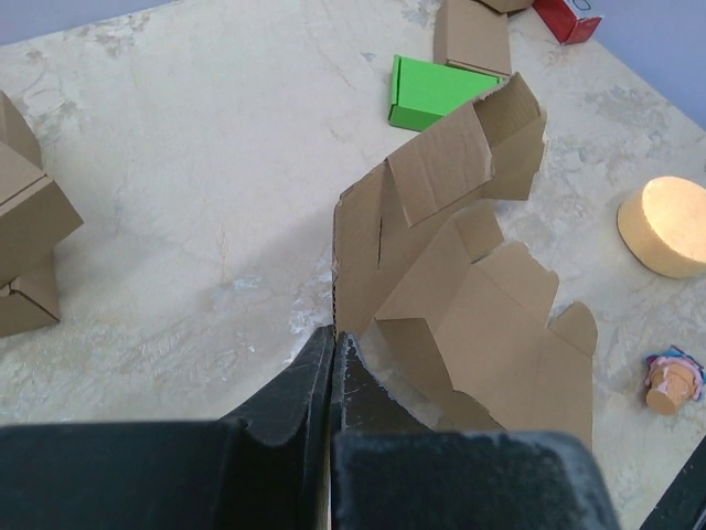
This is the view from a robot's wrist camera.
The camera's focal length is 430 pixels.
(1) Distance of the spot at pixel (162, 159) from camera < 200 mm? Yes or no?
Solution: no
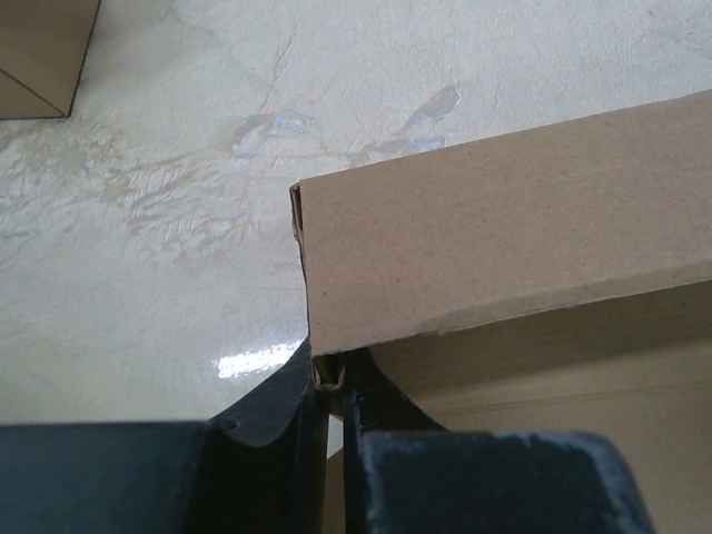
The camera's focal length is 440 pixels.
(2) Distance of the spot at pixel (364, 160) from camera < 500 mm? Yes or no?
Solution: yes
